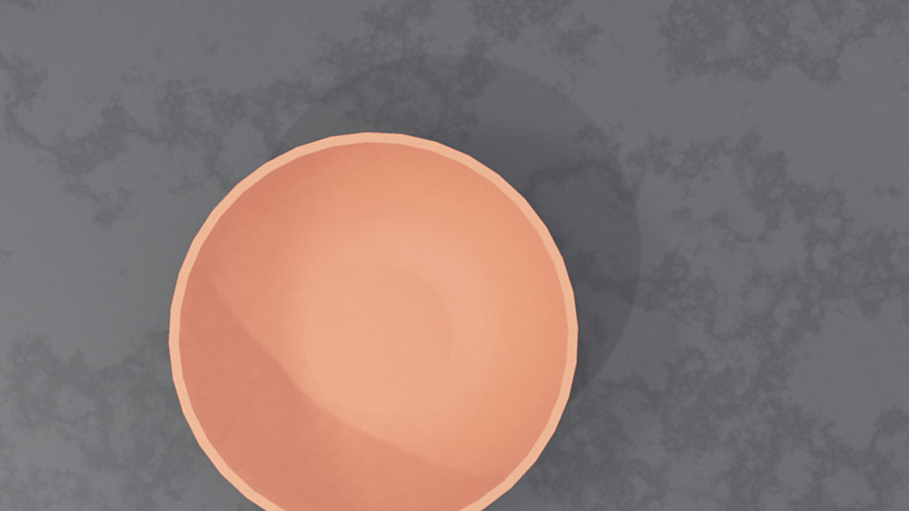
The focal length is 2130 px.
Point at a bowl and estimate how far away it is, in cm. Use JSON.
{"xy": [373, 330], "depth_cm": 71.2}
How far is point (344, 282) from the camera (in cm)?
71.3
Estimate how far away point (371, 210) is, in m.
0.707
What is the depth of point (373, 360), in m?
0.711
